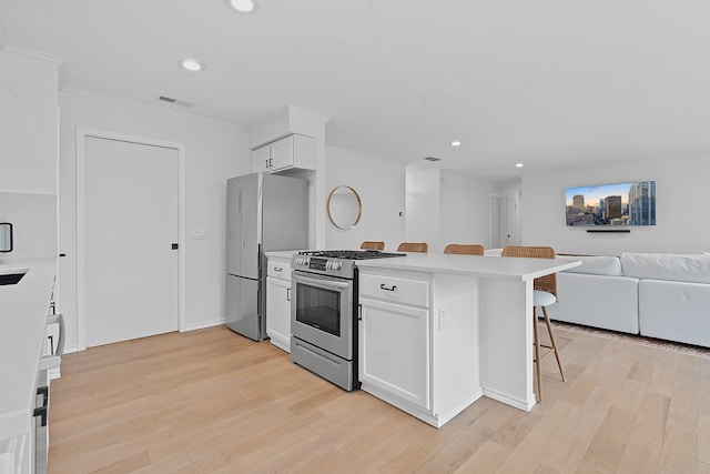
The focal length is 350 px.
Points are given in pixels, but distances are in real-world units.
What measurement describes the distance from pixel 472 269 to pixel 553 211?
20.8 ft

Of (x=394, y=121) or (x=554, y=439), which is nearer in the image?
(x=554, y=439)

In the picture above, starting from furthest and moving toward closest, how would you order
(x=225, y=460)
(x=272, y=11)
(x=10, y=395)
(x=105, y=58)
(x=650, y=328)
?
(x=650, y=328) > (x=105, y=58) > (x=272, y=11) > (x=225, y=460) > (x=10, y=395)

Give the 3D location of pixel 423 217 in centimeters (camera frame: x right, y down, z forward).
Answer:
(138, -40, 713)

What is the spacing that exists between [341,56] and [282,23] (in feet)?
1.68

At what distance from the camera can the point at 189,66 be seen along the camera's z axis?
260 cm

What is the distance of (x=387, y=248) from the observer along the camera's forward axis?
579 cm

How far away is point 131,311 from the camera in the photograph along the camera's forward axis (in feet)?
11.2

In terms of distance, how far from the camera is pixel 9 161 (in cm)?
238

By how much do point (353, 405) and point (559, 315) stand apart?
2830mm

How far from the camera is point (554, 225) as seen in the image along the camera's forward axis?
7090mm

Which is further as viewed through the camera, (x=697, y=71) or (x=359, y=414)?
(x=697, y=71)

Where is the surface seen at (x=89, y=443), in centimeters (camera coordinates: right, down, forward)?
(-136, 105, 180)

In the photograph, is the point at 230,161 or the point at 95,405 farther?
the point at 230,161

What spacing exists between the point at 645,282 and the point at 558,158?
3.10m

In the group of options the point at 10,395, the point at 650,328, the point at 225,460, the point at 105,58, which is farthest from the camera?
the point at 650,328

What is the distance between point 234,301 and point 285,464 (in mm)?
2320

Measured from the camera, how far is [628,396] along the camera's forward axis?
2.23 m

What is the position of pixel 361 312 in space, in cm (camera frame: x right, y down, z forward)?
(4, 50, 232)

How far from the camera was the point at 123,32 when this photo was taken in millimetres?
2193

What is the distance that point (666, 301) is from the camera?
10.5ft

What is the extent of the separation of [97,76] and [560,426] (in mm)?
3999

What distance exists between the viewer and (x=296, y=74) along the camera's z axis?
2754 millimetres
